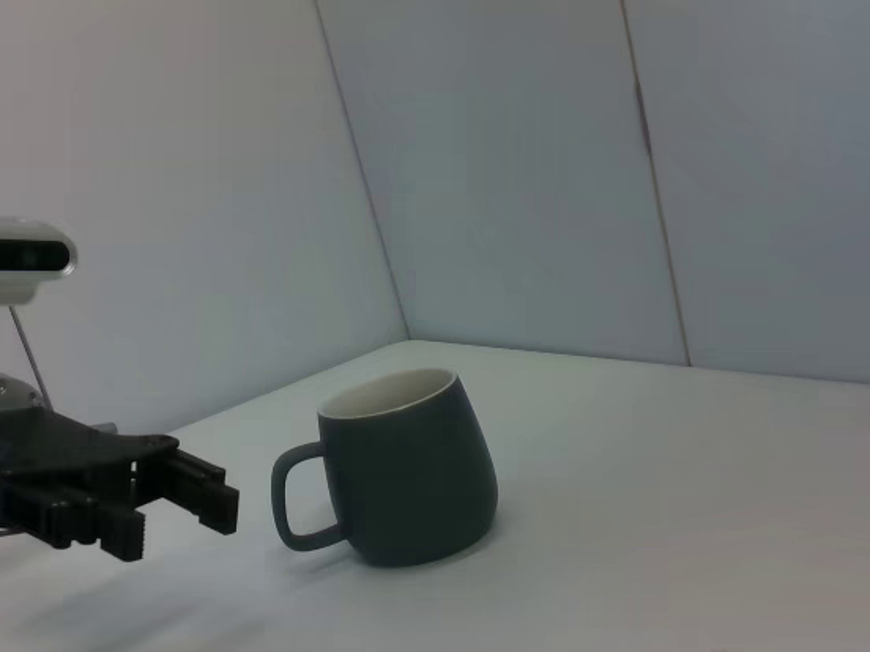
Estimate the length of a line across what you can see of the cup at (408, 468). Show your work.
Actual span ≈ 13.0 cm
Endpoints: (273, 507), (487, 446)
Span in the image = √((487 - 273)² + (507 - 446)²) = 223 px
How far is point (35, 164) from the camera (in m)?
0.857
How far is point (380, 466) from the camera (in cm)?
49.9
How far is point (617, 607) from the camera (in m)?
0.423
